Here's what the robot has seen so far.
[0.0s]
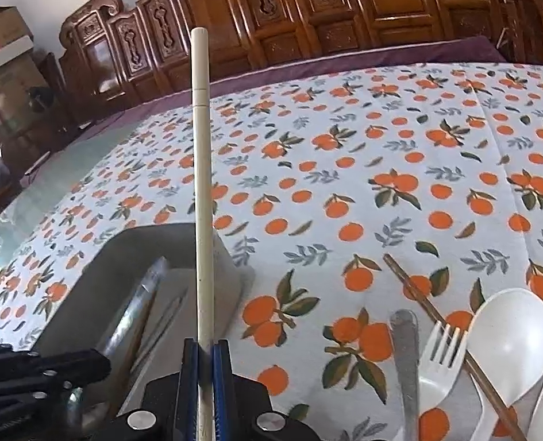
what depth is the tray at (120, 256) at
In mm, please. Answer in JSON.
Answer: {"answer_mm": 300}
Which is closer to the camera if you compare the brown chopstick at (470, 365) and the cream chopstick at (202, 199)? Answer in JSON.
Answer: {"answer": "cream chopstick"}
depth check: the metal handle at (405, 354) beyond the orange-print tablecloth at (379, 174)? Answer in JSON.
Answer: {"answer": false}
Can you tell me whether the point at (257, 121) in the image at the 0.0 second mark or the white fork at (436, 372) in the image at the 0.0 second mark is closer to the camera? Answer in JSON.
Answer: {"answer": "white fork at (436, 372) in the image at the 0.0 second mark"}
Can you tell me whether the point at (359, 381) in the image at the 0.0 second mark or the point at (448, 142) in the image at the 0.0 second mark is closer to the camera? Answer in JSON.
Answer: {"answer": "point at (359, 381) in the image at the 0.0 second mark"}
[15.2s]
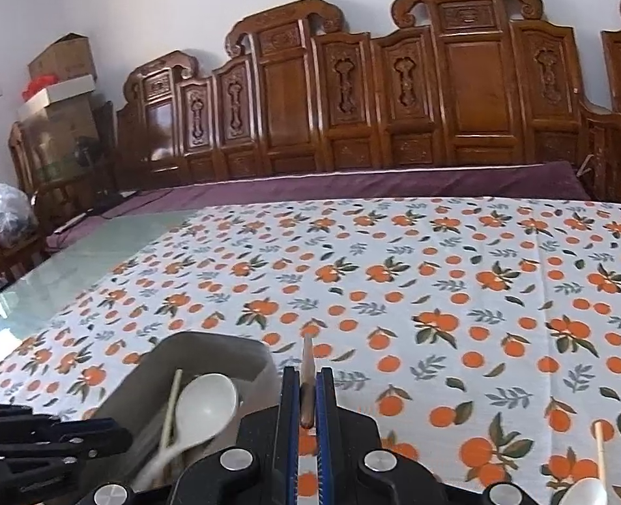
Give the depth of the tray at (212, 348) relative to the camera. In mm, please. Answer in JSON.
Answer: {"answer_mm": 357}
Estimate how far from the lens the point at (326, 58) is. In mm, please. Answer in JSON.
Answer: {"answer_mm": 1364}
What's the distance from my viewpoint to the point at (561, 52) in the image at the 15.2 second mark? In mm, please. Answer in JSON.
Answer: {"answer_mm": 985}
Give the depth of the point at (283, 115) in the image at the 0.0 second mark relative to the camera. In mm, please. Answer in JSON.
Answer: {"answer_mm": 526}
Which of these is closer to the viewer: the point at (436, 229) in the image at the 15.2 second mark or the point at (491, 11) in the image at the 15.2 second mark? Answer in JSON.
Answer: {"answer": "point at (436, 229) in the image at the 15.2 second mark"}
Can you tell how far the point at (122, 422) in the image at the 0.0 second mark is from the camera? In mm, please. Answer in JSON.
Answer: {"answer_mm": 67}
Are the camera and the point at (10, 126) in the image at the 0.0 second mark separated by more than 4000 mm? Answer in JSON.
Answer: {"answer": false}
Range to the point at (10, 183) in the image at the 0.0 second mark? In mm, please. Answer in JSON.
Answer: {"answer_mm": 1517}
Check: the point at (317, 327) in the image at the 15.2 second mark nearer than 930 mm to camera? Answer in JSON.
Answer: {"answer": true}
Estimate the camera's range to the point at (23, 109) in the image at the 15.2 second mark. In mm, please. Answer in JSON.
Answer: {"answer_mm": 1735}
